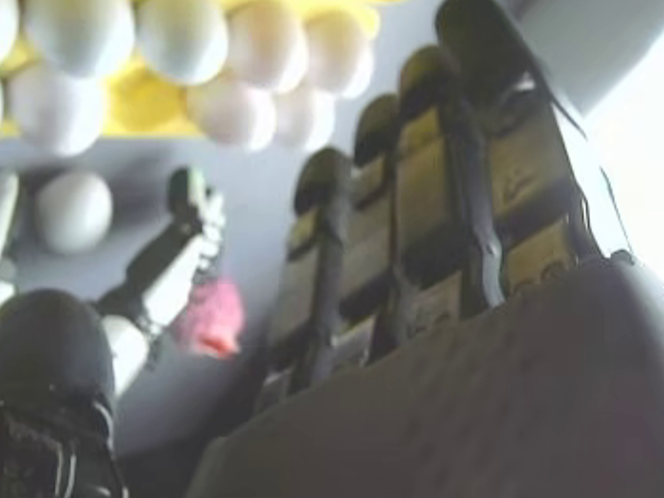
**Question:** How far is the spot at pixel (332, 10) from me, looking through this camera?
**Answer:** ~32.2 centimeters.

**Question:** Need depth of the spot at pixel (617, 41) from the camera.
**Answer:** ~39.3 centimeters.

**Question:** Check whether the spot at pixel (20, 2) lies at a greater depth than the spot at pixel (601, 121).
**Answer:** No.

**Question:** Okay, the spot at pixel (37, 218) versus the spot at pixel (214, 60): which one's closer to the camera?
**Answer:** The spot at pixel (214, 60).

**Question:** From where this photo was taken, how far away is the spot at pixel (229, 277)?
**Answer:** ~56.4 centimeters.

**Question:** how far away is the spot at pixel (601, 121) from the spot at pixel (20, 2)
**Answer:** ~35.1 centimeters.

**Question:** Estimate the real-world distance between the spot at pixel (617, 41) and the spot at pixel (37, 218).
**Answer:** ~37.0 centimeters.

